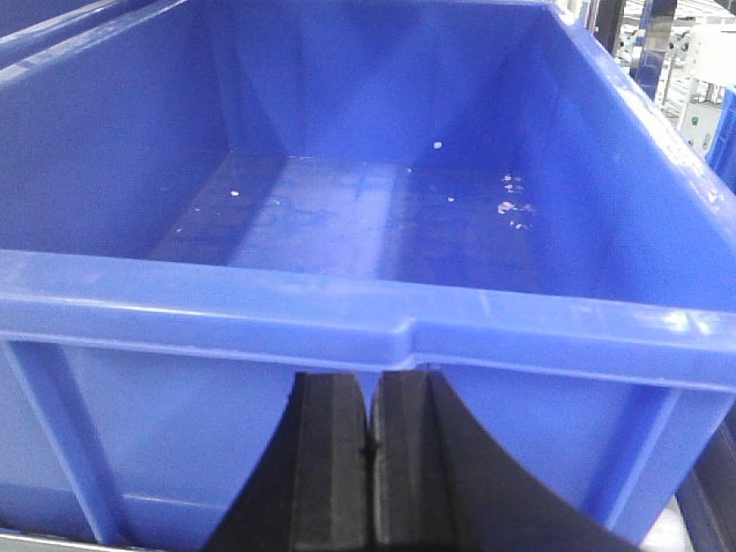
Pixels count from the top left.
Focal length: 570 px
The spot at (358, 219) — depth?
51.6 cm.
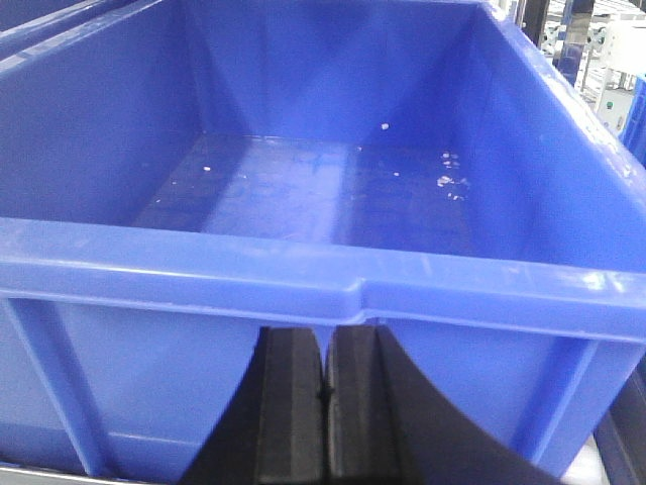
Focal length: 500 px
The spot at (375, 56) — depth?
55.8 cm.
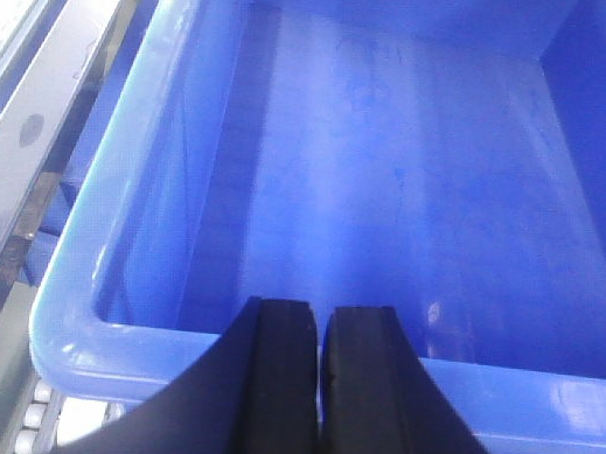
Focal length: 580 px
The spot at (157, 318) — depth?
27.8 cm.
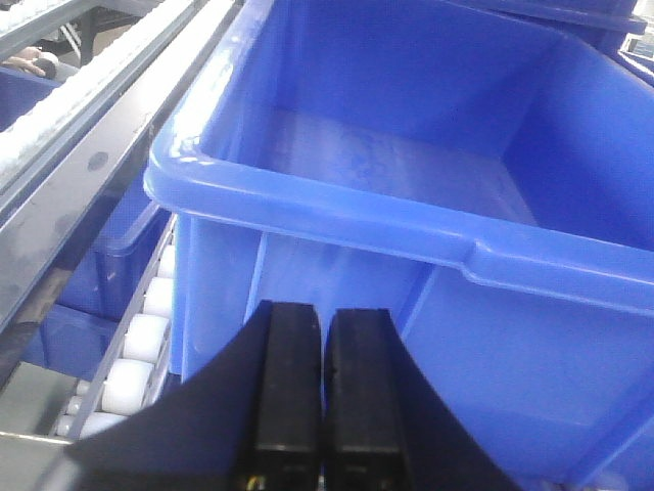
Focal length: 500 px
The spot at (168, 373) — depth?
31.9 cm.
